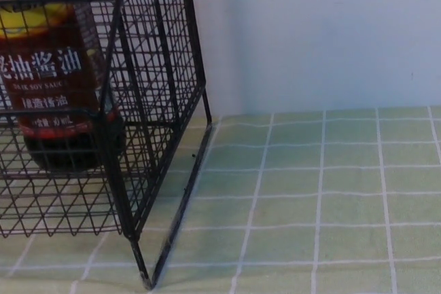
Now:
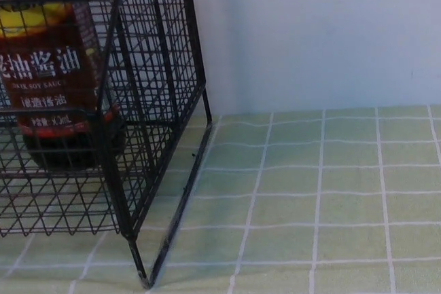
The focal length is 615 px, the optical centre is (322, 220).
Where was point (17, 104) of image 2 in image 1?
[18, 104]
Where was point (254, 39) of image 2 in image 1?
[255, 39]
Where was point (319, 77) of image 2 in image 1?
[319, 78]
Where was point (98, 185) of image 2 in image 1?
[100, 186]
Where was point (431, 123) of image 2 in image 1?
[431, 124]
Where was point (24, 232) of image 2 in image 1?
[26, 233]
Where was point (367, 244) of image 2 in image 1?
[369, 245]
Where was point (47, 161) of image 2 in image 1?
[50, 162]
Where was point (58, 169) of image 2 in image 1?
[60, 170]
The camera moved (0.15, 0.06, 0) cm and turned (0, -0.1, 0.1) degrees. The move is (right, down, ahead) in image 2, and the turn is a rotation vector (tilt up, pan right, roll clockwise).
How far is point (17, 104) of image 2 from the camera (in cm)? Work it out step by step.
Match in image 1: (18, 104)
Lens distortion: small
With the camera's turn undone = (18, 104) rotated by (0, 0.1, -0.1) degrees = (19, 105)
Disparity in x = 19 - 17 = 2 px, too small to triangulate
Estimated depth ≈ 39.2 cm
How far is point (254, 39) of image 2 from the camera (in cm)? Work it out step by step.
Match in image 1: (255, 39)
Lens distortion: small
With the camera's turn undone = (255, 39) rotated by (0, 0.1, -0.1) degrees = (256, 39)
Disparity in x = 256 - 254 = 2 px, too small to triangulate
Estimated depth ≈ 53.6 cm
